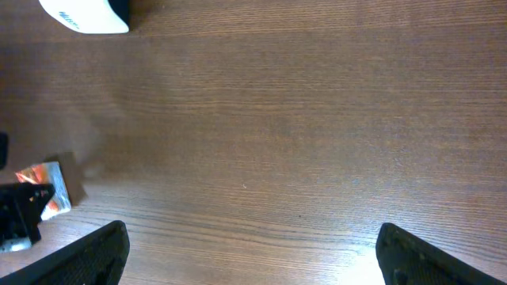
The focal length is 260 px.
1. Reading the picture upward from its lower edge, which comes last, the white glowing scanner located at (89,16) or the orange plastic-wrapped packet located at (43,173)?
the white glowing scanner
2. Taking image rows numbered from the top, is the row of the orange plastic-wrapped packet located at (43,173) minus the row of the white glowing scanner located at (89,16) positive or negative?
positive
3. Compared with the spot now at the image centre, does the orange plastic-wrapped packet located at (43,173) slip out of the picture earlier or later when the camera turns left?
later
